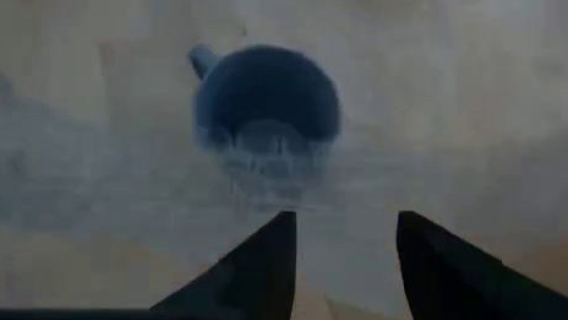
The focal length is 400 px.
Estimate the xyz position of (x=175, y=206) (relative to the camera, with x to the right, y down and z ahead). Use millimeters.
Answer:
(-84, 36, 317)

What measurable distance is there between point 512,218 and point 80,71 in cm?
39.1

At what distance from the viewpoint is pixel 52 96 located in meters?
0.340

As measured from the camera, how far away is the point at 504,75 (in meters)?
0.373

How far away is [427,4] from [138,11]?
0.280m

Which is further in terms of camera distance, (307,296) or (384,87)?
(384,87)

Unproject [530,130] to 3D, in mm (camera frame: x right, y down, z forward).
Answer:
(231, -27, 356)

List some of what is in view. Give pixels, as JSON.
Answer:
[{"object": "mug", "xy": [267, 98]}]

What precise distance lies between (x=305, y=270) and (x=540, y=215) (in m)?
0.211

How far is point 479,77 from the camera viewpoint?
1.215 ft

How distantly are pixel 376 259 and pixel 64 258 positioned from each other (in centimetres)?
23.5

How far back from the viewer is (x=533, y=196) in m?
0.336

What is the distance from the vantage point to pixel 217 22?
14.62 inches

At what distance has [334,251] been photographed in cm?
31.2

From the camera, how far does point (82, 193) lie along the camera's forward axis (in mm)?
316

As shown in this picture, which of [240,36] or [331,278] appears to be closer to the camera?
[331,278]

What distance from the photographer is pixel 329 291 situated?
303 mm

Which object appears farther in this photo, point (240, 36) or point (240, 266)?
point (240, 36)
